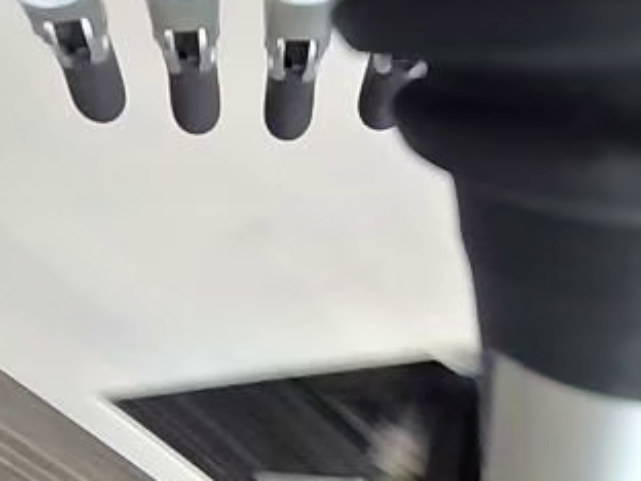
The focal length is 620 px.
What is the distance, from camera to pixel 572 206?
7.3cm

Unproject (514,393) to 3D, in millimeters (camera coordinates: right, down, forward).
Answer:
(36, 28, 122)

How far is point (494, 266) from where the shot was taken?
0.342ft

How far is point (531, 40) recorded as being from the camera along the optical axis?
0.063 metres

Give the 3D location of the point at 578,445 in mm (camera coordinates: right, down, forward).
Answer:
(46, 36, 118)

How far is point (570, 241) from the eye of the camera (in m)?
0.091

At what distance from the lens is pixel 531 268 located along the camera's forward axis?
0.323ft

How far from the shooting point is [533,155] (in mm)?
72

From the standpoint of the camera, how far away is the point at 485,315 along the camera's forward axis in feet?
0.384

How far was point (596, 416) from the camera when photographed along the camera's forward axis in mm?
112

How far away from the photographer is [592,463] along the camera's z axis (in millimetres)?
120

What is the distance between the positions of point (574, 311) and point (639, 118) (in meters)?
0.041

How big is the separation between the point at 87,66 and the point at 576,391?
0.135 m

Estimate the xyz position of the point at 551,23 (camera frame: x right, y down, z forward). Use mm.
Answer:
(22, -21, 61)
